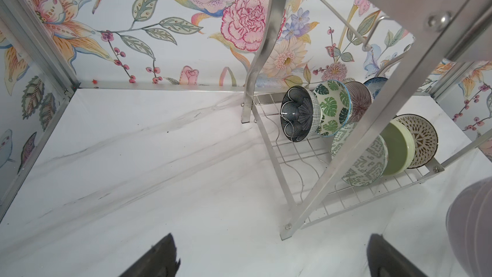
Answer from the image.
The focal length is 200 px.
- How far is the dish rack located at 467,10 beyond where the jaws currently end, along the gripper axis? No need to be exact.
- Approximately 4 centimetres
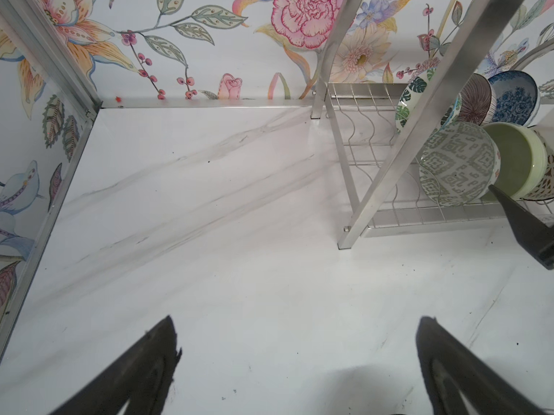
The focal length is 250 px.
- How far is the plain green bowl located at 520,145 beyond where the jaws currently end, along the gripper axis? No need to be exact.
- Approximately 26 centimetres
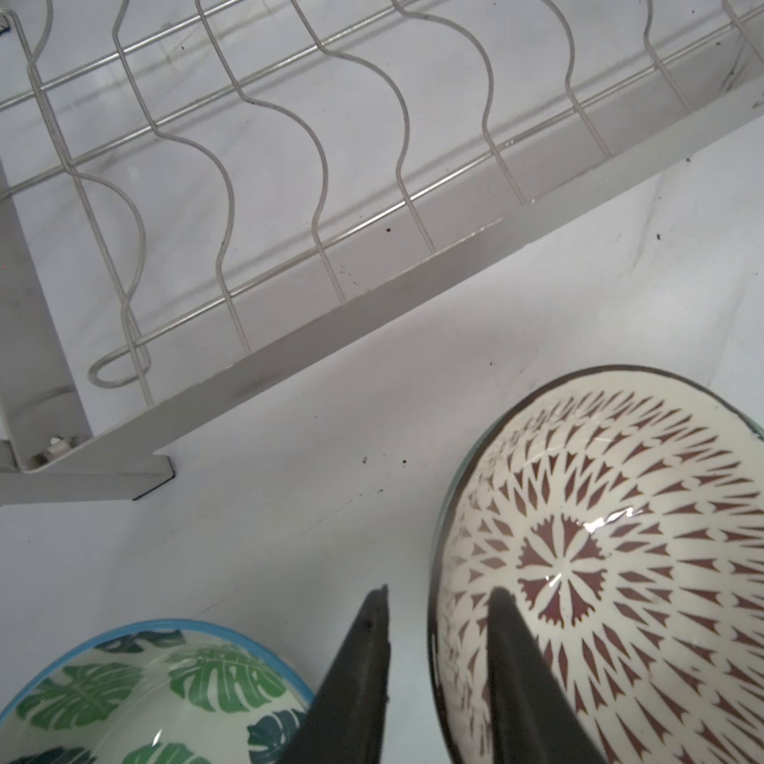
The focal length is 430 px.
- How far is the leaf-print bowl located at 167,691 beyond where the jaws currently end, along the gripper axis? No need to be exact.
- Approximately 3 centimetres
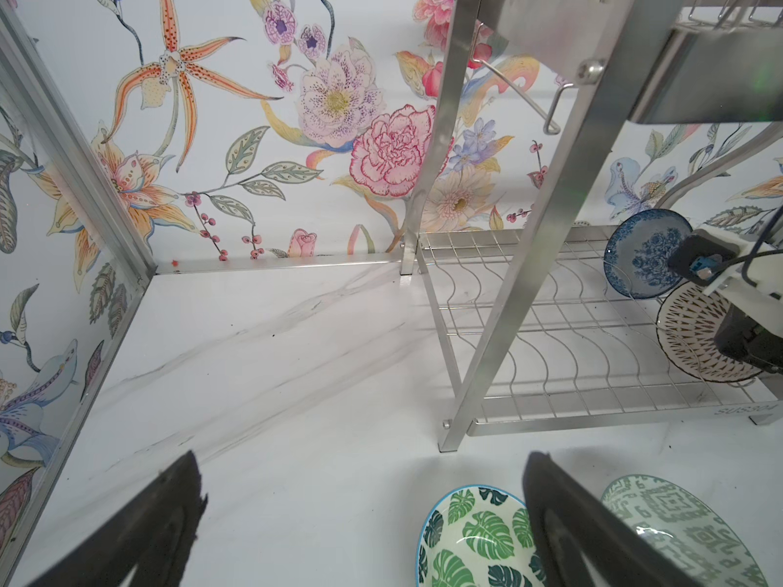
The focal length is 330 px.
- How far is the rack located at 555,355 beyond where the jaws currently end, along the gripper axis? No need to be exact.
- Approximately 30 centimetres
